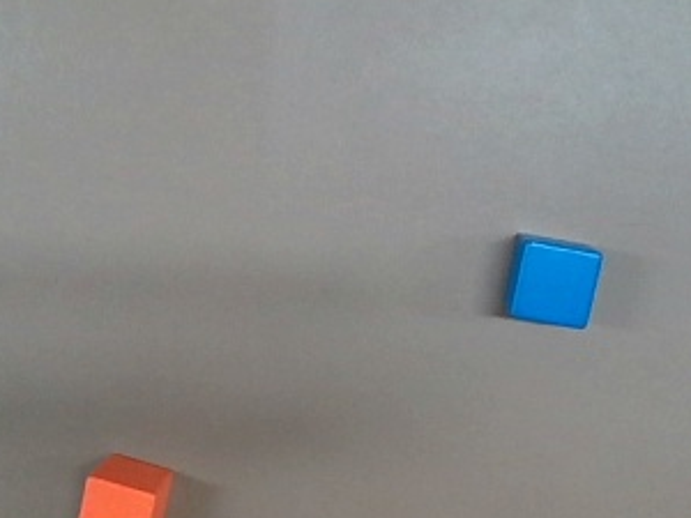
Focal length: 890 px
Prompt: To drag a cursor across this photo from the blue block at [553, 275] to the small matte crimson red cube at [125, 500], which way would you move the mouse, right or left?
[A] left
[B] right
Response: A

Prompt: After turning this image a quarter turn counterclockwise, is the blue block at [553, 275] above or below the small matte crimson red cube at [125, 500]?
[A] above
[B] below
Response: A

